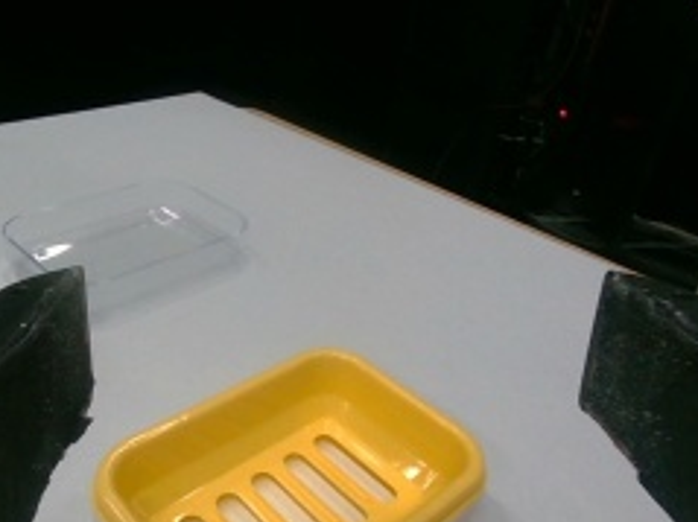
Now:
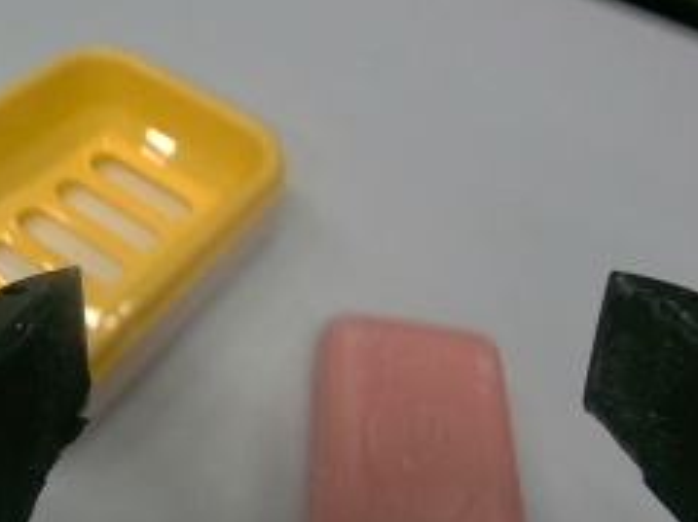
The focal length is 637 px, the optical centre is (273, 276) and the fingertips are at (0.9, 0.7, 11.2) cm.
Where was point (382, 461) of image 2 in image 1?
out of view
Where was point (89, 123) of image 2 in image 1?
[316, 408]
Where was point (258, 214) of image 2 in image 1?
[458, 512]
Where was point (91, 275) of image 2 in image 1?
out of view
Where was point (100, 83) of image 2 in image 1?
[330, 376]
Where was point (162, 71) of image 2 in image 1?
[383, 375]
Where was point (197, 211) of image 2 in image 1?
[401, 499]
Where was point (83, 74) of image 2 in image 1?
[319, 368]
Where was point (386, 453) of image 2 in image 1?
out of view
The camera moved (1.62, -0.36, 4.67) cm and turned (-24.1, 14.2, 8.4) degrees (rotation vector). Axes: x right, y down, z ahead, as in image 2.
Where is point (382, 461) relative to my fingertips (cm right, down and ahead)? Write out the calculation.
In image 1: out of view, so can't triangulate
Depth by eye ≈ 16.0 cm
Right of the camera = (x - centre x) × depth / focal length = (382 - 273) × 16.0 / 637 = 2.7 cm
Down from the camera = (y - centre y) × depth / focal length = (461 - 276) × 16.0 / 637 = 4.6 cm
Offset = (right, down, depth) - fingertips = (2.7, 4.6, 16.0) - (0.9, 0.7, 11.2) = (1.8, 3.9, 4.8) cm
Between the fingers? no
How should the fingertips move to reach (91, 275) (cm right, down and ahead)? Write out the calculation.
In image 1: out of view, so can't triangulate
Depth by eye ≈ 20.3 cm
Right of the camera = (x - centre x) × depth / focal length = (91 - 273) × 20.3 / 637 = -5.8 cm
Down from the camera = (y - centre y) × depth / focal length = (275 - 276) × 20.3 / 637 = 0.0 cm
Offset = (right, down, depth) - fingertips = (-5.8, 0.0, 20.3) - (0.9, 0.7, 11.2) = (-6.7, -0.7, 9.1) cm
Between the fingers? no
